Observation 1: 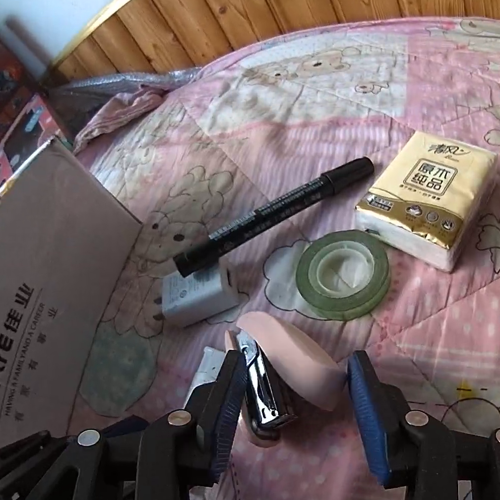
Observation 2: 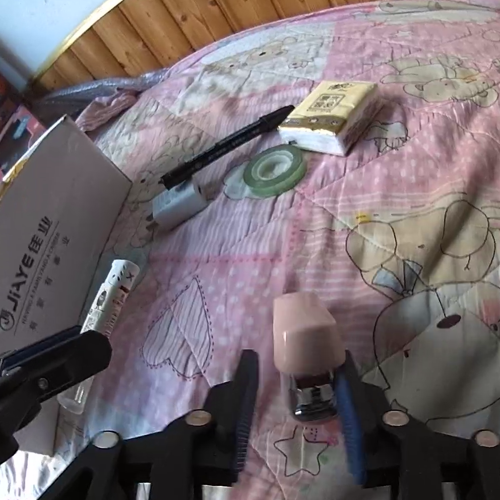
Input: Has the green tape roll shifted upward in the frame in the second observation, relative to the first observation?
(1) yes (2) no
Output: 1
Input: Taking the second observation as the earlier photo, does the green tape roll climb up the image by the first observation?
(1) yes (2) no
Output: 2
